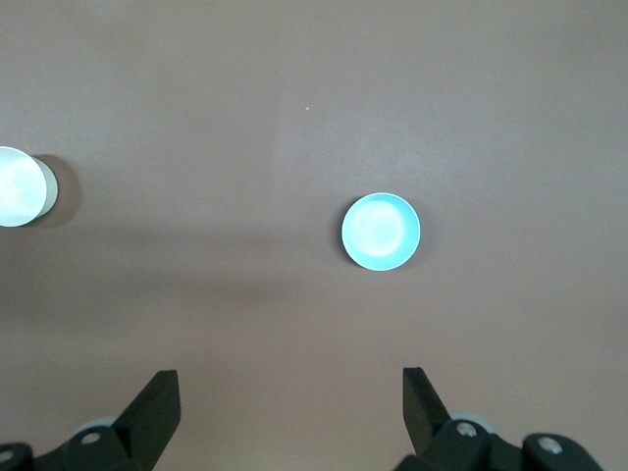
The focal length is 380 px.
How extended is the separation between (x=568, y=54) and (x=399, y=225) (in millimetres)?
364

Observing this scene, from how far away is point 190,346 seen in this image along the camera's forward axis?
2.120 feet

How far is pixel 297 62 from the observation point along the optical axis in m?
0.581

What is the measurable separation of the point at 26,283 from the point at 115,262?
0.527ft

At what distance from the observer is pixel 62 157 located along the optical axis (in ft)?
1.987

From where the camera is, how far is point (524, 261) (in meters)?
0.618

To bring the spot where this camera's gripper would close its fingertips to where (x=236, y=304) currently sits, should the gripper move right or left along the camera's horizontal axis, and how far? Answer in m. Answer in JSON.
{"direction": "left", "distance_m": 0.122}

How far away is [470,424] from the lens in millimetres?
105

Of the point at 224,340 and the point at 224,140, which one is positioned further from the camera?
the point at 224,340

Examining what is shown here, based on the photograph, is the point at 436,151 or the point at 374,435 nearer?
the point at 436,151

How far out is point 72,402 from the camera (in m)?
0.662

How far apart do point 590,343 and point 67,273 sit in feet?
2.918

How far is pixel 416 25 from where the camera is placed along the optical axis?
0.572 meters

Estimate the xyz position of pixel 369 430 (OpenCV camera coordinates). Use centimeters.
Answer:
(9.3, 33.9, 66.2)

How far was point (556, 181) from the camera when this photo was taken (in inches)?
23.62

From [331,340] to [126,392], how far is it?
1.221ft

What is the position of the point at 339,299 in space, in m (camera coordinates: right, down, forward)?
(0.037, 0.104, 0.632)

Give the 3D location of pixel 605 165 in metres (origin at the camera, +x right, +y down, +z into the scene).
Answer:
(0.458, -0.114, 0.595)

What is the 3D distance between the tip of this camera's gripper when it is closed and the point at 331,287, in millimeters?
468

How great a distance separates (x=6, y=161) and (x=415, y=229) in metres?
0.631

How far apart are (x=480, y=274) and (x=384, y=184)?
0.217 m

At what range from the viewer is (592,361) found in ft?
2.098

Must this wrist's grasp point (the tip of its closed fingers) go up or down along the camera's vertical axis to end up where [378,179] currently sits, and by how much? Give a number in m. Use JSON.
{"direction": "up", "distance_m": 0.152}

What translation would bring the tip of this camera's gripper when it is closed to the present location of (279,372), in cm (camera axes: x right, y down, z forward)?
(-5.3, 17.3, 48.7)

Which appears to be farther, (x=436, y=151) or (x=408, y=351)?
(x=408, y=351)
